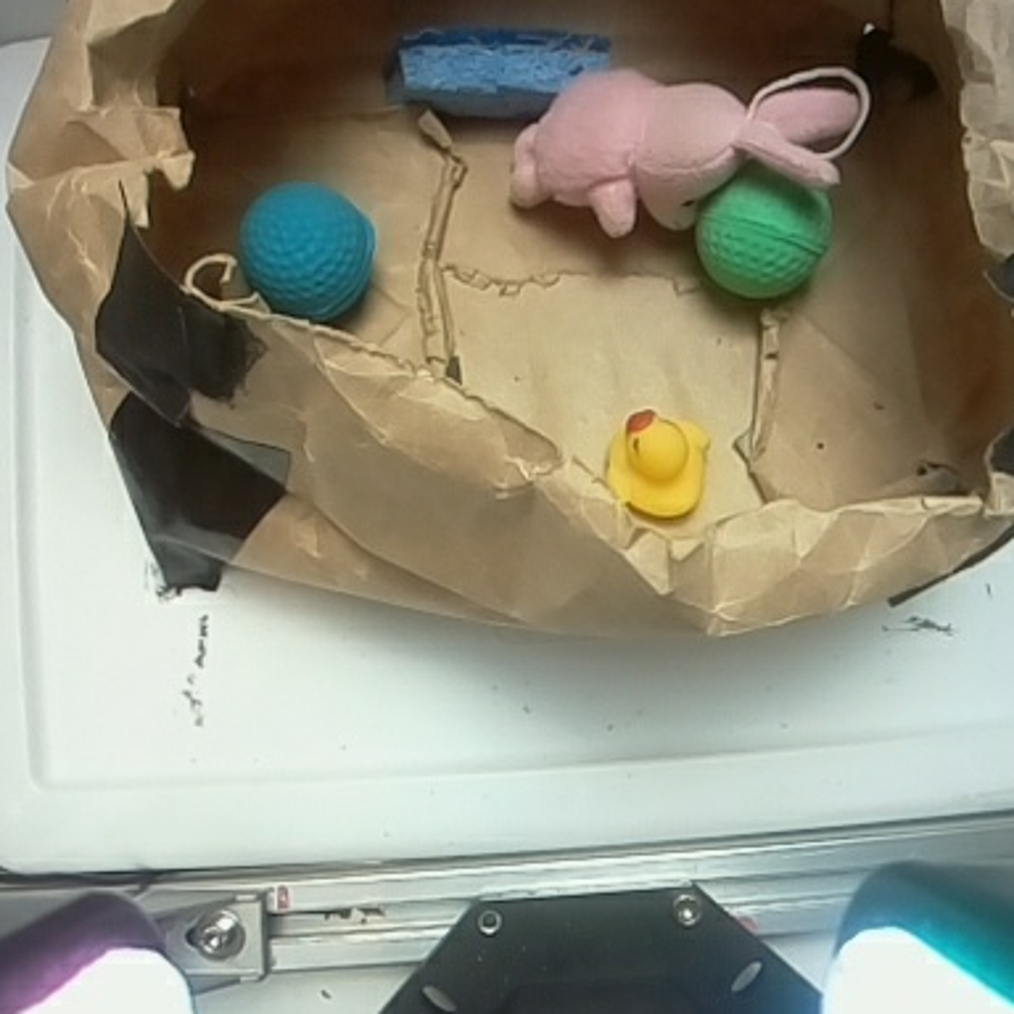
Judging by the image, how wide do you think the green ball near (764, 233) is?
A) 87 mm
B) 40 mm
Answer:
B)
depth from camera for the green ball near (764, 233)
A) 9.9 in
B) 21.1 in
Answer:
A)
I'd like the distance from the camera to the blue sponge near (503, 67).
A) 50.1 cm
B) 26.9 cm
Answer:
B)
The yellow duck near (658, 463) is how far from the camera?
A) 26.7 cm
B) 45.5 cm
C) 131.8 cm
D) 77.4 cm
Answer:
A)
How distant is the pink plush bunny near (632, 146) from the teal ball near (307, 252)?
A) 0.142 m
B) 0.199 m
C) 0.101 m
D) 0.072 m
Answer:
C)
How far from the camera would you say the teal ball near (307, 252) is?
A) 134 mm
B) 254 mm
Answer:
B)
